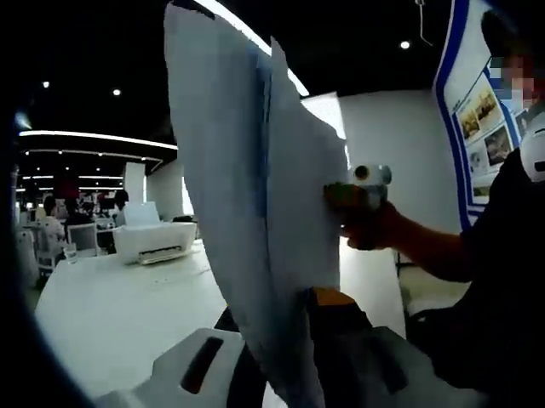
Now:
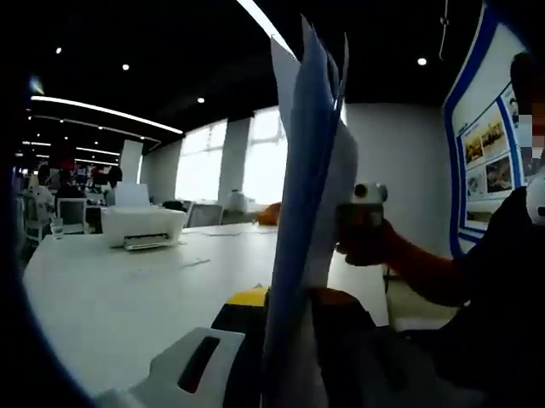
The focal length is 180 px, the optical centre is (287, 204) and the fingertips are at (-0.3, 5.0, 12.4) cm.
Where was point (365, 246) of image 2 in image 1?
[369, 230]
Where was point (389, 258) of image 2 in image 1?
[395, 240]
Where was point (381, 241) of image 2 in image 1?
[384, 223]
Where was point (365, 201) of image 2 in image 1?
[366, 183]
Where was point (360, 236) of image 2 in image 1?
[362, 219]
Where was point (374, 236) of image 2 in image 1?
[375, 219]
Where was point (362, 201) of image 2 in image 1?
[362, 182]
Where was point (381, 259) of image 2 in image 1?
[387, 242]
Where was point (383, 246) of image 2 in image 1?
[387, 228]
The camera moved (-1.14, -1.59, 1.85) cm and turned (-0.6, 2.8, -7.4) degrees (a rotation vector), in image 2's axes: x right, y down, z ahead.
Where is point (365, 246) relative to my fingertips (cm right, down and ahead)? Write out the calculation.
Match in image 1: (369, 230)
Lens distortion: too large to triangulate
Depth by eye: about 27.6 cm
Right of the camera: about 13.1 cm
Down from the camera: about 7.1 cm
From the fingertips = (right, down, depth) - fingertips = (13.1, 7.1, 27.6) - (-0.3, 5.0, 12.4) = (13.4, 2.1, 15.2) cm
Would the fingertips close on that exact spot? no
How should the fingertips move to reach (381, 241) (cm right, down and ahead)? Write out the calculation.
Match in image 1: (384, 223)
Lens distortion: too large to triangulate
Depth by eye: about 28.8 cm
Right of the camera: about 16.9 cm
Down from the camera: about 6.7 cm
From the fingertips = (right, down, depth) - fingertips = (16.9, 6.7, 28.8) - (-0.3, 5.0, 12.4) = (17.2, 1.7, 16.4) cm
Would the fingertips close on that exact spot? no
